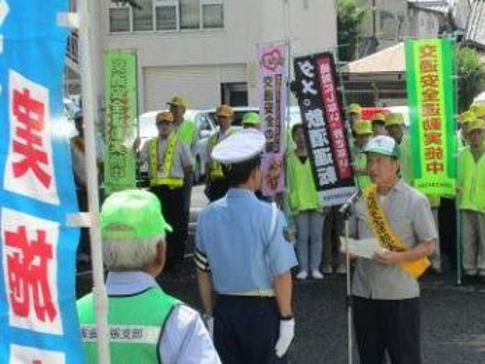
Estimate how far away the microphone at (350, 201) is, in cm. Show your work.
Edges: (360, 189), (341, 213)
Physical span parallel to the image plane ≈ 18.4 cm
Span in pixels = √((360 - 341)² + (213 - 189)²) = 31 px
Focal length ≈ 1150 px
Distance = focal length · physical span / span in pixels = 1150 · 18.4 / 31 = 682.6 cm
